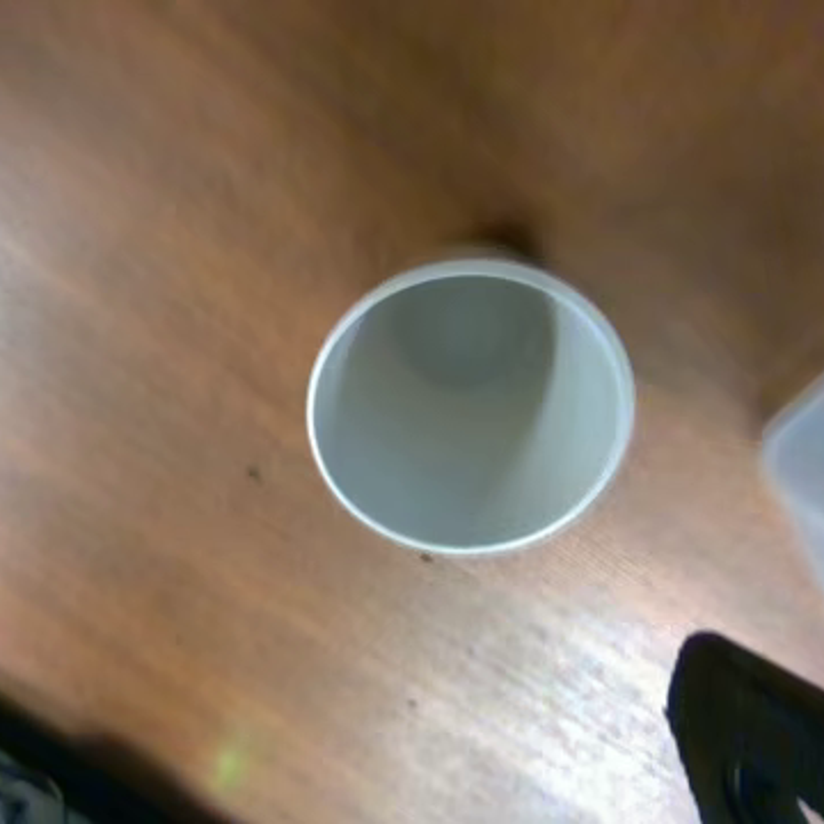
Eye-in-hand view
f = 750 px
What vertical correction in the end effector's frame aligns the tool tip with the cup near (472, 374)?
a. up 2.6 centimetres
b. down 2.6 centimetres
b

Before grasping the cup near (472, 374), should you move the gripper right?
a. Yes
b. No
a

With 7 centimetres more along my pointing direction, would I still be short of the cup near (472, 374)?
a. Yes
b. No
a

